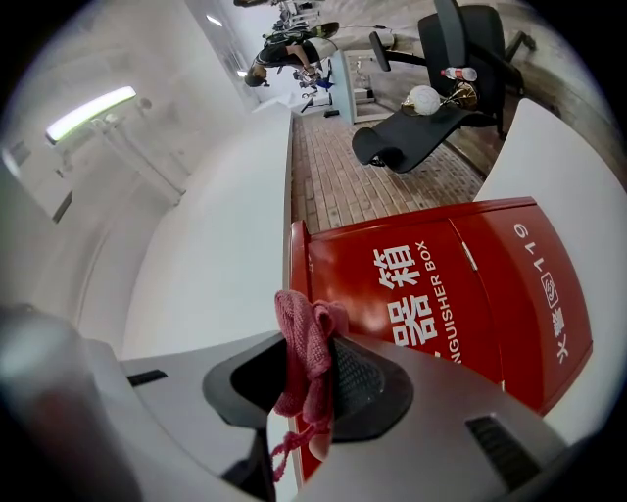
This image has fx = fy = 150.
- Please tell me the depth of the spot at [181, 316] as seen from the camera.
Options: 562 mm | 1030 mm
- 562 mm
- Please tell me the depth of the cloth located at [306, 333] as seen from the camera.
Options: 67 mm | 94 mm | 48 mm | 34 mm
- 94 mm
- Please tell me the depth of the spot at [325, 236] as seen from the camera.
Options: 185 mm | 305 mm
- 185 mm
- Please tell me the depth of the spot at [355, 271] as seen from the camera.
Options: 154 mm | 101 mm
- 154 mm
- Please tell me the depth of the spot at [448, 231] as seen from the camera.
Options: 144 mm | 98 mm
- 144 mm
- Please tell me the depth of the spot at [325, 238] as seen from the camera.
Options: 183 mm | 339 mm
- 183 mm
